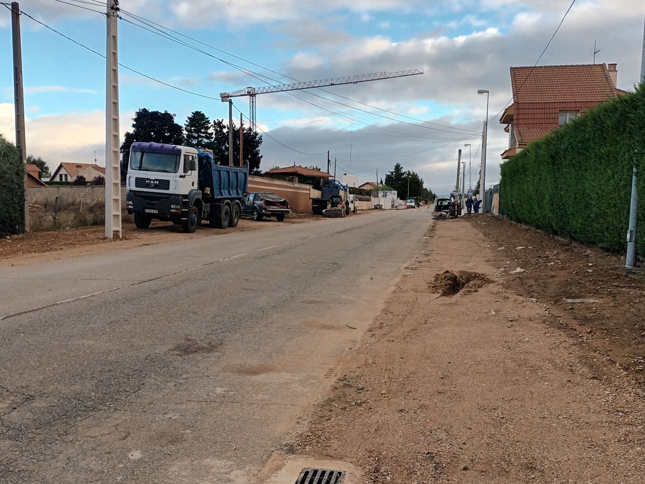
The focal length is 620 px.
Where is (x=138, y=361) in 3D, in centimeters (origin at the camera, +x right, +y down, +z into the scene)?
(-177, 115, 594)

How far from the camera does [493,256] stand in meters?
16.7

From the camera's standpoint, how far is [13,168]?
2111 centimetres

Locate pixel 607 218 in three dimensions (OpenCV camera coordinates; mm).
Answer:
(6041, -482, 13375)

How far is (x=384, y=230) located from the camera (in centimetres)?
2976

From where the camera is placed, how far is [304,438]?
4.33 metres

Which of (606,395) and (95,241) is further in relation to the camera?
(95,241)

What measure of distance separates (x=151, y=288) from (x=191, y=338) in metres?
3.37

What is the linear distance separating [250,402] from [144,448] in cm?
115

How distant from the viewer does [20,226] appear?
21876 millimetres

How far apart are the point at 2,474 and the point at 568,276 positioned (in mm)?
10146

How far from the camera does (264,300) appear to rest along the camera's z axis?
954 centimetres

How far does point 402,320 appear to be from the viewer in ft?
27.6

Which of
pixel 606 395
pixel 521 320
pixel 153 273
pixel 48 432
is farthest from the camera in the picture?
pixel 153 273

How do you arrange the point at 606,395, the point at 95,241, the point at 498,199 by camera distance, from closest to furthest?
the point at 606,395 < the point at 95,241 < the point at 498,199

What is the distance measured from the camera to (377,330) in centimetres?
782

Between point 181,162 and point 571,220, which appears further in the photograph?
point 181,162

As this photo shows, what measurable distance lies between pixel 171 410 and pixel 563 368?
11.7 ft

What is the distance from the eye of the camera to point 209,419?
15.0 feet

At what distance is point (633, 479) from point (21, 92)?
21879mm

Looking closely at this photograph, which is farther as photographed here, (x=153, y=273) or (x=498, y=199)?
(x=498, y=199)

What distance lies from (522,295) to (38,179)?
73989 mm

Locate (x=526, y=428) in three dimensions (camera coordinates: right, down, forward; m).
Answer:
(1.43, 1.31, 4.35)
